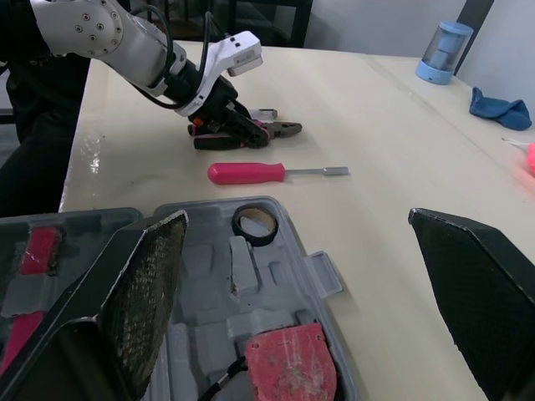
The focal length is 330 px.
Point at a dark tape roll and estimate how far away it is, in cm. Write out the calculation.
Pixel: (255, 212)
Edges: (235, 212), (274, 236)
Size in pixels = √((274 − 235)² + (236 − 212)²) = 46 px
Actual size ≈ 4.5 cm
Depth = focal length × actual size / size in pixels = 330 × 4.5 / 46 = 32.3 cm
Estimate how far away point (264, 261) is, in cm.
29.0
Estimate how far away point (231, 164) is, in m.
0.361
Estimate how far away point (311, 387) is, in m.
0.211
